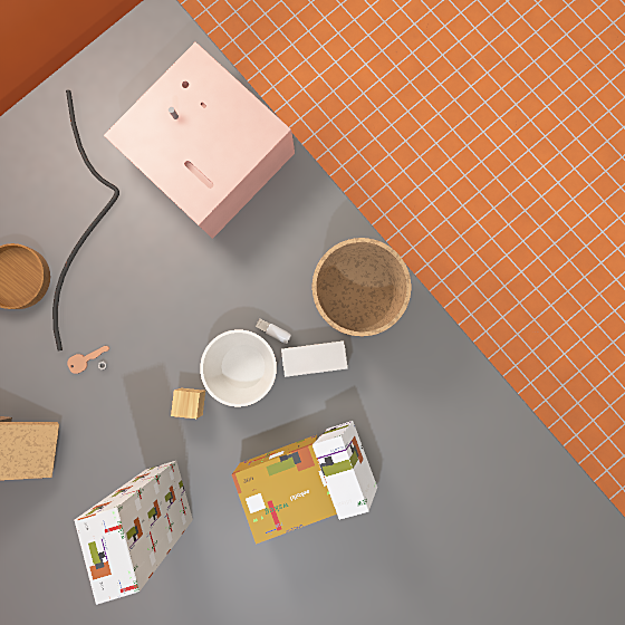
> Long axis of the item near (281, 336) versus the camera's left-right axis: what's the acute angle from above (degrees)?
Roughly 28°
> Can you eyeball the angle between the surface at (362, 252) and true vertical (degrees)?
Roughly 7°
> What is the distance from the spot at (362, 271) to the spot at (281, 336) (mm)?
Roughly 129 mm
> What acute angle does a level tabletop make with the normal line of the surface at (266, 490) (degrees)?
Roughly 90°
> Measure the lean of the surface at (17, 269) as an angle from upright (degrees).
Roughly 90°
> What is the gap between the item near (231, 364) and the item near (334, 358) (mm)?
Roughly 9 mm
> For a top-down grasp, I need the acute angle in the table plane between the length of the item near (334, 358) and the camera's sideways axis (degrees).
Roughly 7°
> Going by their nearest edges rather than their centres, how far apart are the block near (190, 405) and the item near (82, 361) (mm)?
Roughly 105 mm
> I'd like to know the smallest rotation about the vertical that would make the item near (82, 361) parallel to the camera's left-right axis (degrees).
Roughly 28°
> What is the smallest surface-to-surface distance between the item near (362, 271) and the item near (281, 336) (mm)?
Roughly 48 mm
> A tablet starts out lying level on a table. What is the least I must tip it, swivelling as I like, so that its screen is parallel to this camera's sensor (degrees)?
Roughly 4°
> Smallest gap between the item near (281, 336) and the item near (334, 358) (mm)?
Roughly 6 mm
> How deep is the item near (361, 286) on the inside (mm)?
Roughly 69 mm
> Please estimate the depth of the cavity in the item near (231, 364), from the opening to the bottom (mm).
Roughly 37 mm
